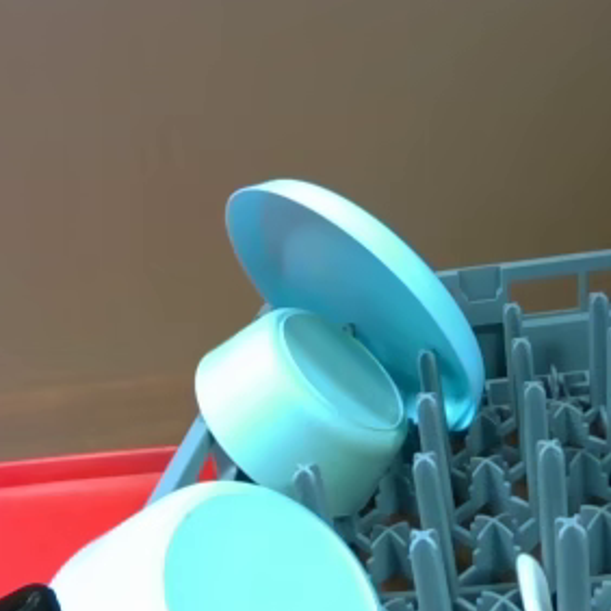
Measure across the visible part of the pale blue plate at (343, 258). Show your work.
Actual size ≈ 16.0 cm
Edges: (237, 192), (481, 387)
Apparent size = sqrt((481 - 237)^2 + (387 - 192)^2) = 312 px
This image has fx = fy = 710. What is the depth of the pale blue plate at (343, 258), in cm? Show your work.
Distance = focal length * actual size / apparent size = 710 * 16.0 / 312 = 36.4 cm
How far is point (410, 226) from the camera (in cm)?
58.8
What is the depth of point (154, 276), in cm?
61.4
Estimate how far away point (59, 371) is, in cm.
65.9
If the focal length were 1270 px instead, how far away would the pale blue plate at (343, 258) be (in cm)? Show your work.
Distance = focal length * actual size / apparent size = 1270 * 16.0 / 312 = 65.1 cm
